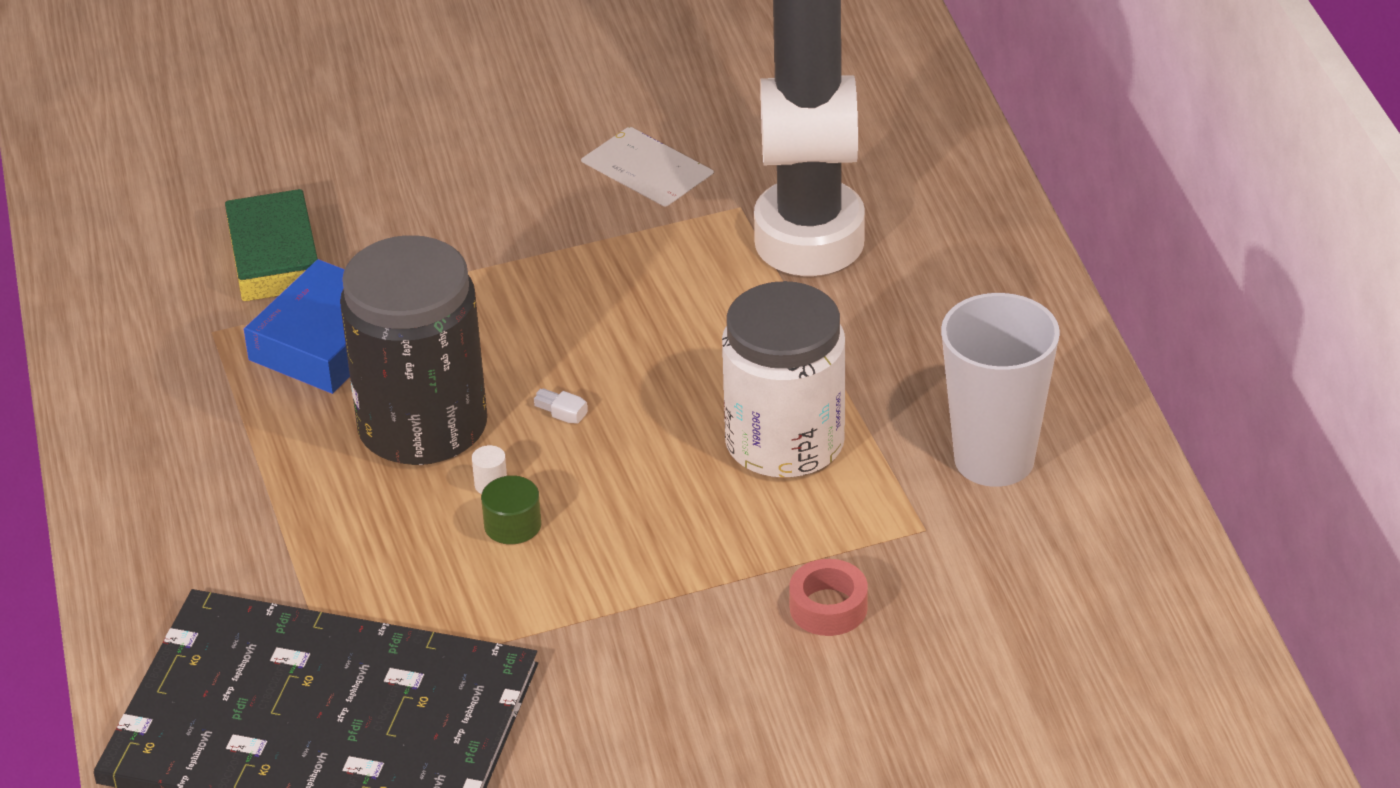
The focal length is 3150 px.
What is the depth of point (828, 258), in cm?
219.2
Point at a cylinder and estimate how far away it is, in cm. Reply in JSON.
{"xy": [511, 509], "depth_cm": 199.8}
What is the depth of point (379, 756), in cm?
186.8
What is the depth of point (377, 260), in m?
2.02
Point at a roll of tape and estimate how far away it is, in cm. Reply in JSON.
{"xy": [828, 580], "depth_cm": 197.1}
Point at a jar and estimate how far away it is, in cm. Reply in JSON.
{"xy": [784, 379], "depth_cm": 198.9}
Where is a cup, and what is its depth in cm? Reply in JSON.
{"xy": [997, 383], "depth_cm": 197.0}
